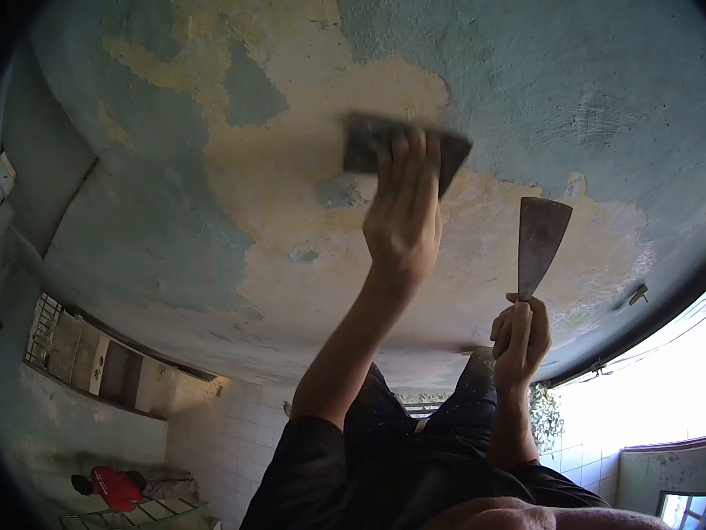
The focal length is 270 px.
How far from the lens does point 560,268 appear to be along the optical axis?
36.8 centimetres

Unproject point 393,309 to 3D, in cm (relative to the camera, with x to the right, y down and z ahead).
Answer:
(4.6, 5.0, 30.7)

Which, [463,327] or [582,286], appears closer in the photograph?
[582,286]

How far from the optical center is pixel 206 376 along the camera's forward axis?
2.754 meters

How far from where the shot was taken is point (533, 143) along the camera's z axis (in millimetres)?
203

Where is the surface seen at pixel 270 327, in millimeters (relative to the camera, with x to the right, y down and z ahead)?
(-242, 181, 755)

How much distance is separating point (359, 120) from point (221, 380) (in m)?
3.244

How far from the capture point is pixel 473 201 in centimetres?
28.4

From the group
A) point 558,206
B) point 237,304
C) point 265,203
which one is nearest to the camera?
point 558,206

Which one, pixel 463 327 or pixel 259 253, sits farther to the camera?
pixel 463 327

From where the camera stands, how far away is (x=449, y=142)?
22.1 centimetres

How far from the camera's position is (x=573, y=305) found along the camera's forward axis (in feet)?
1.634

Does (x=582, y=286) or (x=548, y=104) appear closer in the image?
(x=548, y=104)

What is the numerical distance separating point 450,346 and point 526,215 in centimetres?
66.9

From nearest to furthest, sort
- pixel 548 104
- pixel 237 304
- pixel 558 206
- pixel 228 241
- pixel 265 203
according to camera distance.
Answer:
pixel 548 104
pixel 558 206
pixel 265 203
pixel 228 241
pixel 237 304

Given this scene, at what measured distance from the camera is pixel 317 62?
6.81 inches

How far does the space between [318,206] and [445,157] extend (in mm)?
159

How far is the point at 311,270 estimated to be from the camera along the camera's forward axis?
0.450 m

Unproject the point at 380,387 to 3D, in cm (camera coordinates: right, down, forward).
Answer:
(7.2, 33.8, 69.4)

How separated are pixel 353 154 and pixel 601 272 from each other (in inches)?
19.98

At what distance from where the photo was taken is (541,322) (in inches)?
9.76

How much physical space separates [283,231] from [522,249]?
300mm

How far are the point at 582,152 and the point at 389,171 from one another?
0.215m
